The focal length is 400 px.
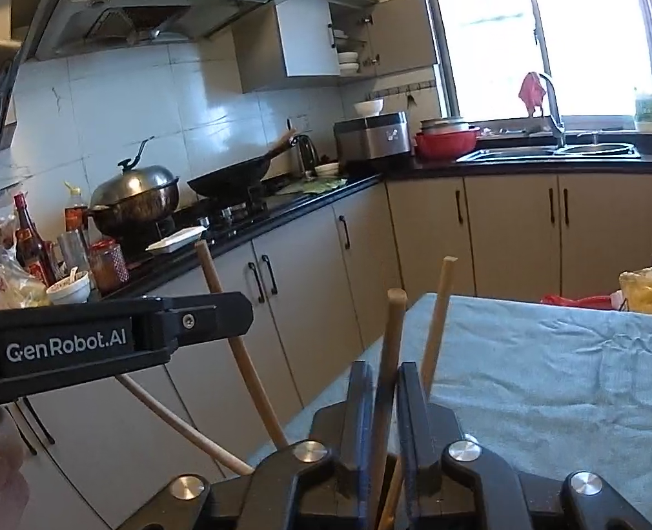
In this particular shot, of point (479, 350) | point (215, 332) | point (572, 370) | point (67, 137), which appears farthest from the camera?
point (67, 137)

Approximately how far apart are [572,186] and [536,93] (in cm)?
49.1

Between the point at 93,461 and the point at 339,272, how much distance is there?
3.418 ft

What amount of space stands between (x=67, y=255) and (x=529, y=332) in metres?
1.093

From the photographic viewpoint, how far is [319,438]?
86mm

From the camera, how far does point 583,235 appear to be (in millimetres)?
1199

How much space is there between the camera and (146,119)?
1350 millimetres

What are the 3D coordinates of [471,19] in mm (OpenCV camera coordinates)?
(732, -1327, 1716)

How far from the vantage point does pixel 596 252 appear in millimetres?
1184

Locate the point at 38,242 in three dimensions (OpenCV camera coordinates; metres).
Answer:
(-0.745, -0.059, 0.819)

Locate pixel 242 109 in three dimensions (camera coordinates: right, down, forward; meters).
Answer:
(-0.400, -0.712, 1.707)

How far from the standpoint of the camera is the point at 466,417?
0.348 meters

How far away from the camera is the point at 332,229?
4.642 ft

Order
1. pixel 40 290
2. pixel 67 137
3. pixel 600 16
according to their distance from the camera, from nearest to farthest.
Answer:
pixel 40 290
pixel 67 137
pixel 600 16

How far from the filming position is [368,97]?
83.46 inches

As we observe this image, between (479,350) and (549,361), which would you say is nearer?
(549,361)

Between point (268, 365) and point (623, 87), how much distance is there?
6.390 feet

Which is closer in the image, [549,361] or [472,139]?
[549,361]

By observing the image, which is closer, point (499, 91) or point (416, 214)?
point (416, 214)

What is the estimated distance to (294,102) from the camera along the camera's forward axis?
1957 mm

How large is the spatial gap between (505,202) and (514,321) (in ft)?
3.339

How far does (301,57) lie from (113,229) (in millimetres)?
1070

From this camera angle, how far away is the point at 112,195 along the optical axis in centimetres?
100.7
